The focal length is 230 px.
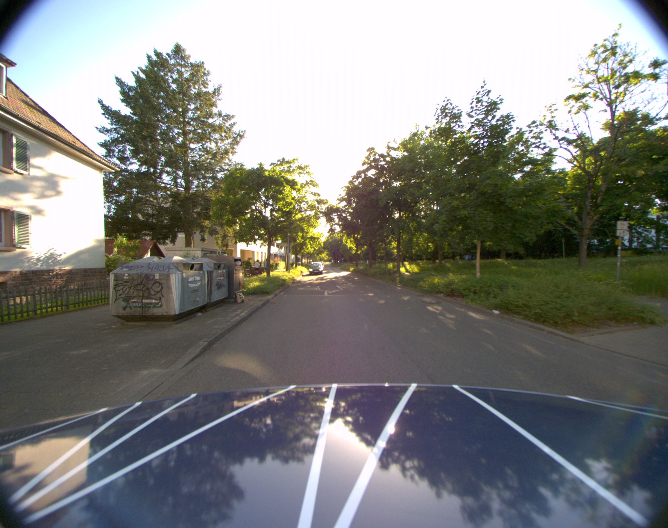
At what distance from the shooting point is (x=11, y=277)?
8466mm

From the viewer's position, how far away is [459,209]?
28.2ft

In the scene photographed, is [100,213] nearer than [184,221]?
Yes

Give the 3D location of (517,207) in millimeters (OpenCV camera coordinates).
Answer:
(6258, -2029, 8062)

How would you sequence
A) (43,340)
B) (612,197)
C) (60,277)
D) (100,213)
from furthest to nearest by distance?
(612,197)
(100,213)
(60,277)
(43,340)

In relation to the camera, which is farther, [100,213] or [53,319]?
[100,213]

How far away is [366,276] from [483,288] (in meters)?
17.4

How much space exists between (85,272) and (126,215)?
10.7 metres

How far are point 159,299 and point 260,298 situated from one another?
209 inches

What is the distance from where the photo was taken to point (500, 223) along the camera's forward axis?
8467 millimetres

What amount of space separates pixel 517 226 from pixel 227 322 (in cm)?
1075

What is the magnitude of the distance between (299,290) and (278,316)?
6830mm

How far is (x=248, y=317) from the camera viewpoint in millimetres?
7045

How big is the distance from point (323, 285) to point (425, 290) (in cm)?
782

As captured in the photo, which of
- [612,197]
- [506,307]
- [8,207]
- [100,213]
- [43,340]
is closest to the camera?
[43,340]

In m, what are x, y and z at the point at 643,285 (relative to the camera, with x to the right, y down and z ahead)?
(10.97, 0.68, 8.36)

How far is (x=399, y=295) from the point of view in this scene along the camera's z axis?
39.4ft

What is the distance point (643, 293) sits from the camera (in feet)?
27.1

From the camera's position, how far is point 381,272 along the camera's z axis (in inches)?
862

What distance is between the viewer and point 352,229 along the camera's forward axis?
90.4 feet

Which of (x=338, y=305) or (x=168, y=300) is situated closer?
(x=168, y=300)

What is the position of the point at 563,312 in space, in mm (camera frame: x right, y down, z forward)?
(5172, 1036, 5310)

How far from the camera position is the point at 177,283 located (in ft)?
18.0
